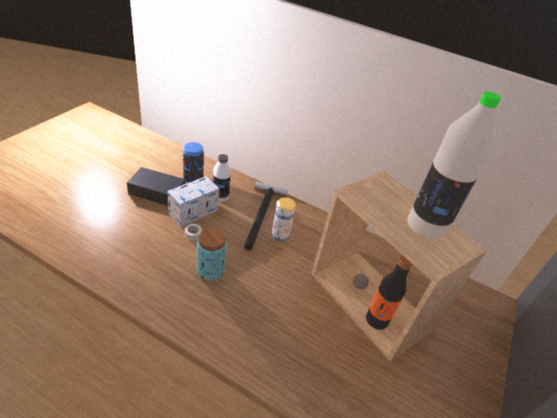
I need to know: is the surface at x=436, y=266 nearer the camera than the jar @ x=211, y=254 is? Answer yes or no. Answer: yes
How far does the jar @ x=211, y=254 sit from the bottle @ x=455, y=169 (centimeters)? Answer: approximately 59.1 cm
The ball @ x=360, y=281 and the surface at x=436, y=266: distance (centimeters)? Answer: approximately 30.8 cm
Find the real distance, not the image one, between the surface at x=533, y=193 and the surface at x=219, y=197. [centimeters] Answer: approximately 97.5 cm
Which is farther away in this picture, the bottle @ x=455, y=169 or the ball @ x=360, y=281? Answer: the ball
Pick the nearer of the surface at x=533, y=193 and the surface at x=422, y=260. Answer: the surface at x=422, y=260
